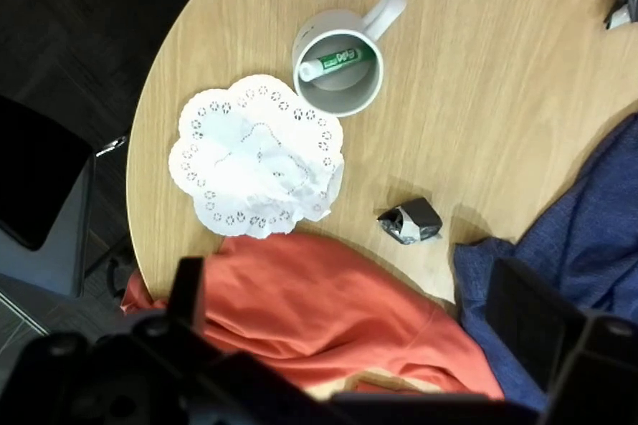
<question>If I'm looking through this camera, how far away is the white lacy doily, in cm? Number only.</question>
<answer>66.9</answer>
<question>Quick check: the white lacy doily wider than 30 cm? True or false?</question>
<answer>False.</answer>
